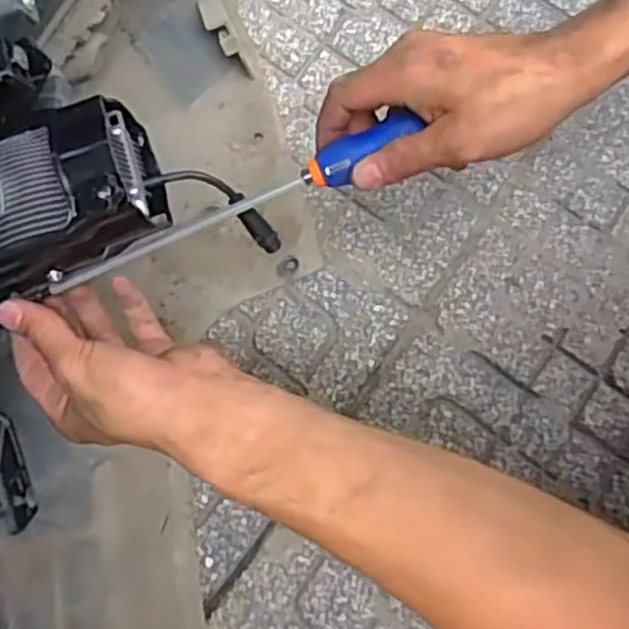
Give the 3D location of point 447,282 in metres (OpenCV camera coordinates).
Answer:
(0.114, -0.029, 0.632)

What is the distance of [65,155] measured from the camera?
39.9 cm

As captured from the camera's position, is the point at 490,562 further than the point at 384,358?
No

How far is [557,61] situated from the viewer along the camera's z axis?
379 mm

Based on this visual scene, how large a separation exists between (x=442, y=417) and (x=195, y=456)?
0.930 feet

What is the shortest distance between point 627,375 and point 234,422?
0.374 meters

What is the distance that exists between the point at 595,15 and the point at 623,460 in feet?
1.248

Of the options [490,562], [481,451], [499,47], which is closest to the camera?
[490,562]

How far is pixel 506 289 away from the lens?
629mm

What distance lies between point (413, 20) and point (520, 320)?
0.288 meters

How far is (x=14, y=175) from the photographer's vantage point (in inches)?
16.08

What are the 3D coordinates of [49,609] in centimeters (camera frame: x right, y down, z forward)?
(-21.0, 23.1, 63.7)

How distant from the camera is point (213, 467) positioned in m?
0.392

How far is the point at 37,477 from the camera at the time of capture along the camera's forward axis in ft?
2.032

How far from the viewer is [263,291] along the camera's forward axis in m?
0.635

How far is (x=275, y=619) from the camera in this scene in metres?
0.621

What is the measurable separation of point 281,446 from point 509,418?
11.58 inches

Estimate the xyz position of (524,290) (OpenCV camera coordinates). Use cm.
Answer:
(17.9, -2.2, 62.8)

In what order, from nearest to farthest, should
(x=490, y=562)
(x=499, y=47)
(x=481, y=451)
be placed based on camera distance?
(x=490, y=562), (x=499, y=47), (x=481, y=451)

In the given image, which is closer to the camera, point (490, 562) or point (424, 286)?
point (490, 562)

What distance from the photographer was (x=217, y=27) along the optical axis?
0.578 meters

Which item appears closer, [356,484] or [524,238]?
[356,484]

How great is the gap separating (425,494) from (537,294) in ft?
1.028
